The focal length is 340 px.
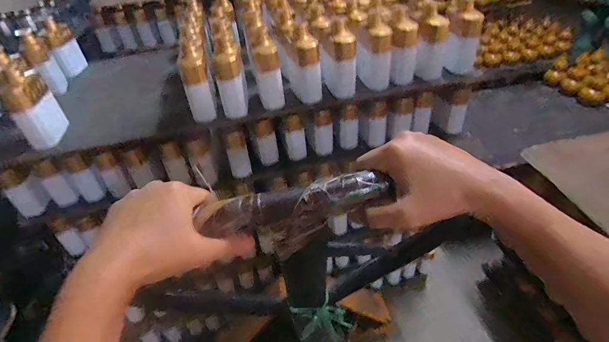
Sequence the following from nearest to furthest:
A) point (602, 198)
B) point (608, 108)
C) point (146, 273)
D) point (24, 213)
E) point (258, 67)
point (146, 273), point (258, 67), point (24, 213), point (602, 198), point (608, 108)

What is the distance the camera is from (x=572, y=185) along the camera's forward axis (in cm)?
106.1

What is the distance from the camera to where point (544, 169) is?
3.590 ft

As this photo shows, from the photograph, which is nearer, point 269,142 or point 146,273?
point 146,273

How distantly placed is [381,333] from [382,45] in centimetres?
100.0

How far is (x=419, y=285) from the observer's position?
4.292ft

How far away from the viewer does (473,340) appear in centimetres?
120.4

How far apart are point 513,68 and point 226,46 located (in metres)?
1.901

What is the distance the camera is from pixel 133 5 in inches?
48.13

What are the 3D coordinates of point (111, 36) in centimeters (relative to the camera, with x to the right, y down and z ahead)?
(-70.7, -49.5, 122.9)

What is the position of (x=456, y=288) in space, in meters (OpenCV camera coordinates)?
(0.574, 0.446, 1.268)

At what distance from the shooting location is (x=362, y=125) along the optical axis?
87.6 centimetres

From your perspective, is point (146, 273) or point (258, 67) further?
point (258, 67)

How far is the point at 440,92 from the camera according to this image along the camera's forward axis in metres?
0.864

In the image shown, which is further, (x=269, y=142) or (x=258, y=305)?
(x=258, y=305)

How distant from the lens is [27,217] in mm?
800

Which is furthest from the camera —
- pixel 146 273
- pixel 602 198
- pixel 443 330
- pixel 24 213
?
pixel 443 330

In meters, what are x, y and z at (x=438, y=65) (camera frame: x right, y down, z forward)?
(0.332, -0.261, 0.830)

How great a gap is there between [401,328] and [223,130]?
98.3 cm

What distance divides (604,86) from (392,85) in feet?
4.293

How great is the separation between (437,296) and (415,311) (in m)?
0.104

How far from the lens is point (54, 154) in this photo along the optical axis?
724mm

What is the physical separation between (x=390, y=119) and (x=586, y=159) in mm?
644
